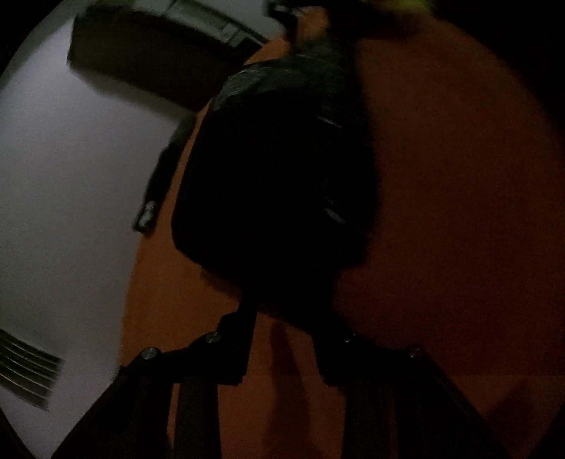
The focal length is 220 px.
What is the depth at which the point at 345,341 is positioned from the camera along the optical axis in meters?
0.084

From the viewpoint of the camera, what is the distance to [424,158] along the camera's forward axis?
8.6cm

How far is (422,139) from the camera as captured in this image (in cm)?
8.8
